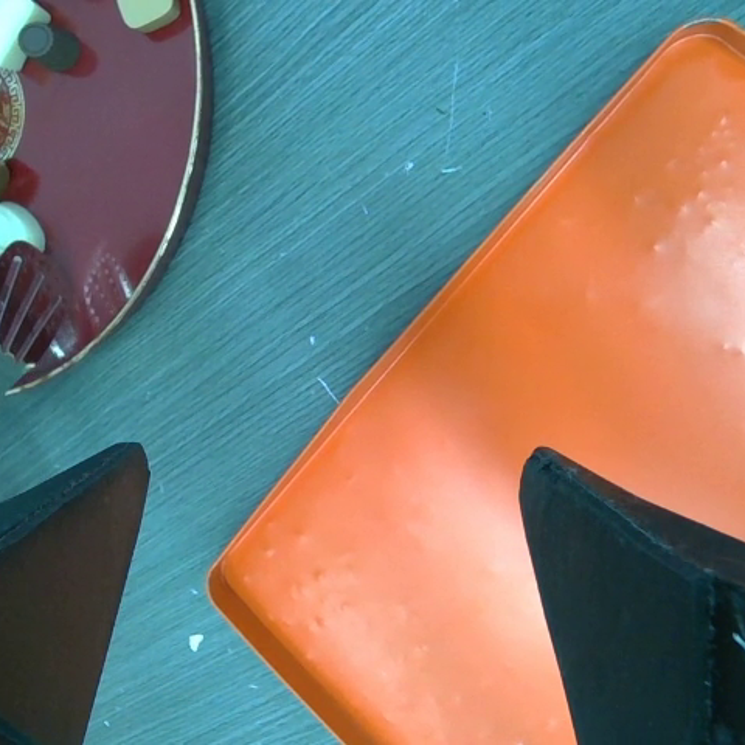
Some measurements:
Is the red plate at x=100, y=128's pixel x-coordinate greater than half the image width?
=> No.
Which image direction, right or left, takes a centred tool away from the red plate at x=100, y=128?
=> Right.
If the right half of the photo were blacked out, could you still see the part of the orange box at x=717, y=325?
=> No.
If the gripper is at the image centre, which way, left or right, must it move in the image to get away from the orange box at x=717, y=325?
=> Left.
